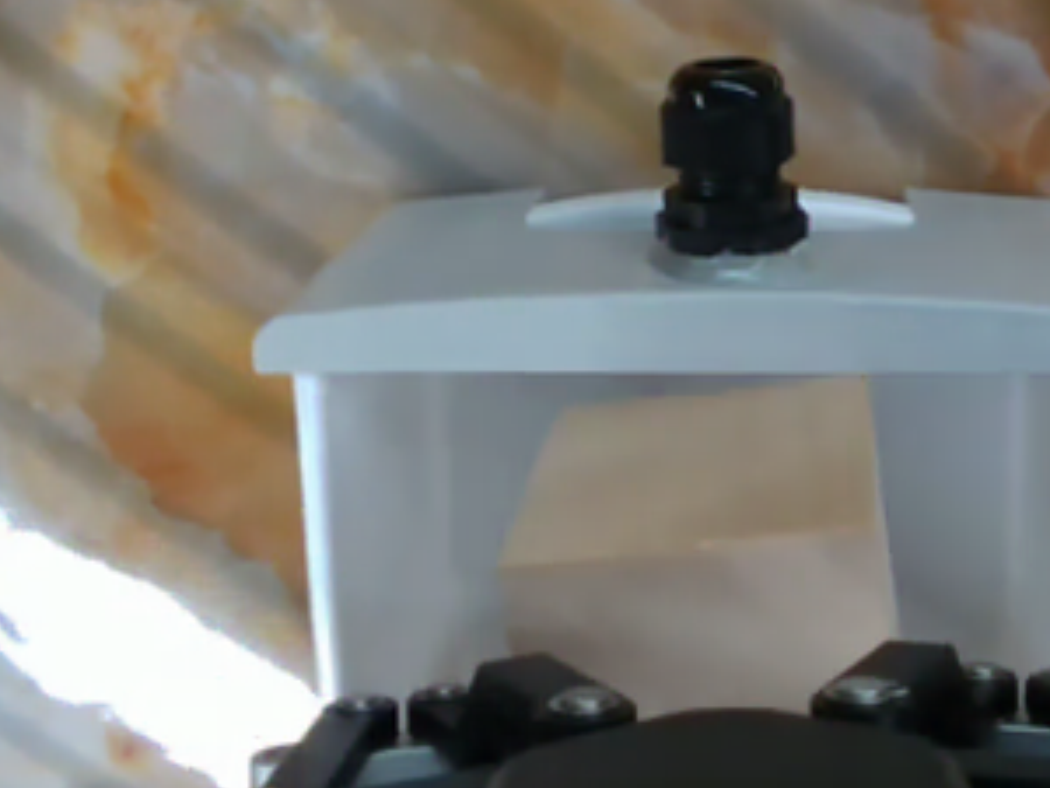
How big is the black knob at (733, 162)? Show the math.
Real span ≈ 3.6 cm
Edge pixels: (733, 61), (733, 253)
Span in pixels = 253 − 61 = 192 px
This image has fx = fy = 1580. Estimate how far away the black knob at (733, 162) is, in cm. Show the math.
Distance from the camera = focal length × real span ÷ span in pixels = 1580 × 3.6 ÷ 192 = 29.6 cm
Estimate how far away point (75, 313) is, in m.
0.395
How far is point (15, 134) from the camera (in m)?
0.381
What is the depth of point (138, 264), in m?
0.390
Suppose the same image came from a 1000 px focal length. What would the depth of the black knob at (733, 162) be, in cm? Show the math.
Distance from the camera = focal length × real span ÷ span in pixels = 1000 × 3.6 ÷ 192 = 18.8 cm
